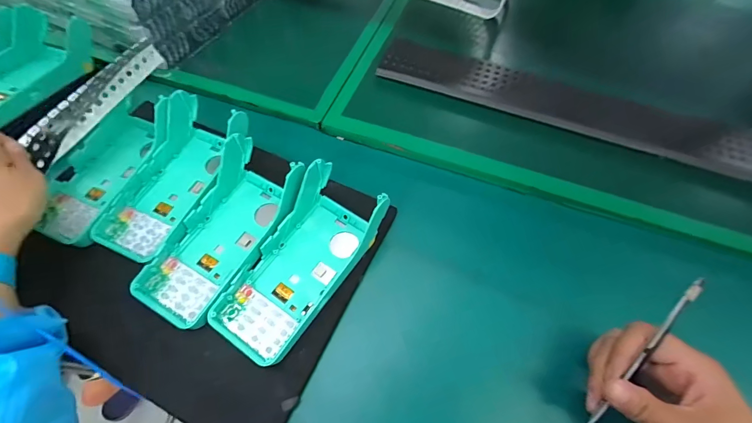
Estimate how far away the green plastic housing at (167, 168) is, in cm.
34.8
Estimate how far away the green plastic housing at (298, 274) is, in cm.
31.0
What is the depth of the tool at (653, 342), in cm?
24.0
